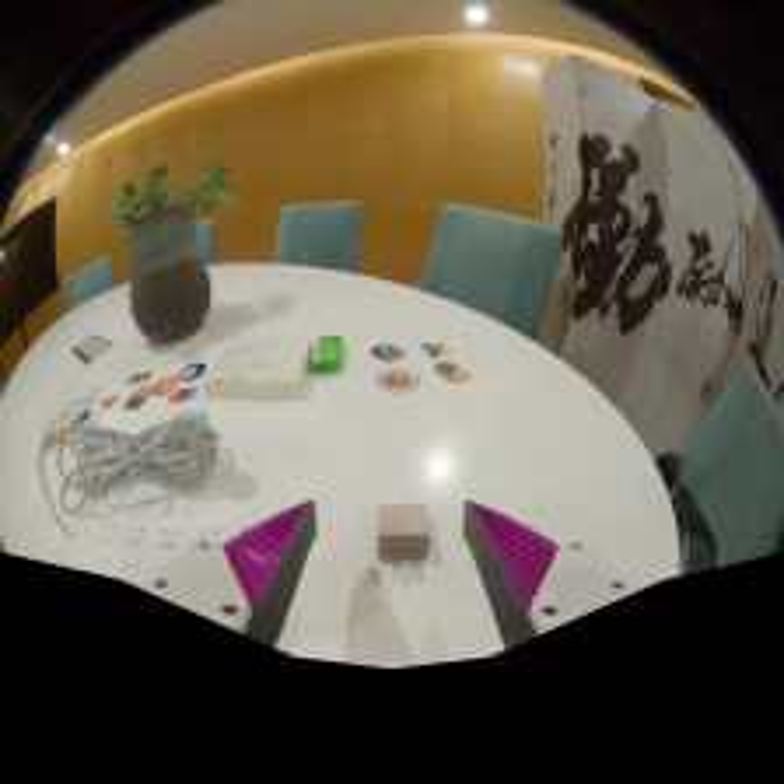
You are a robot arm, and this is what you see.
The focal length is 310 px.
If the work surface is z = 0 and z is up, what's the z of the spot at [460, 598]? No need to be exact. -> 0 cm.
